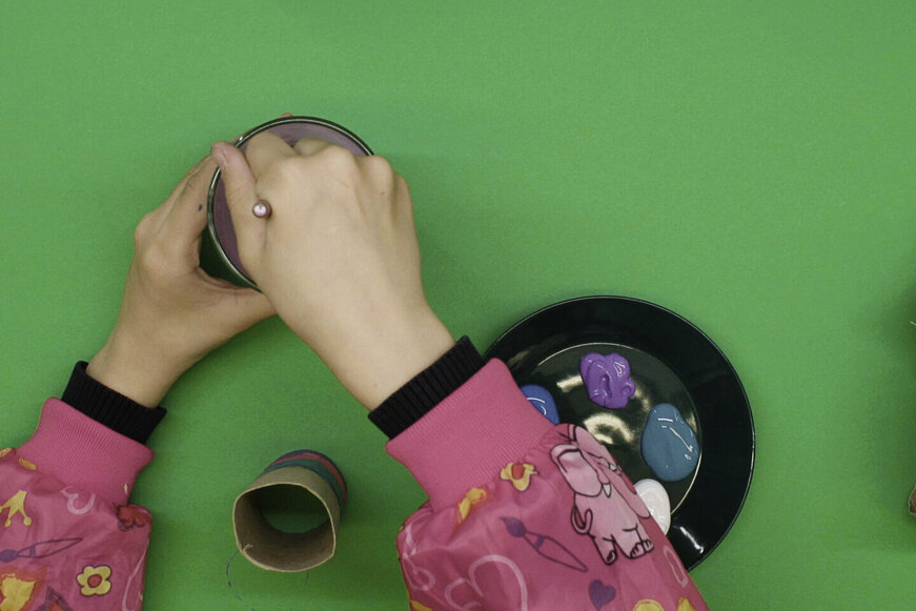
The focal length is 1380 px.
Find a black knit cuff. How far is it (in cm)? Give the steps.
Location: (427, 388)
Edges: (379, 426), (477, 350)
Span in the image = √((477 - 379)² + (426 - 350)²) = 124 px
Real span ≈ 4.9 cm
Distance = focal length × real span / span in the image = 1380 × 4.9 / 124 = 54.5 cm
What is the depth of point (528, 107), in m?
0.697
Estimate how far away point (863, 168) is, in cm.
69.2
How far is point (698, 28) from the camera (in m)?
0.698
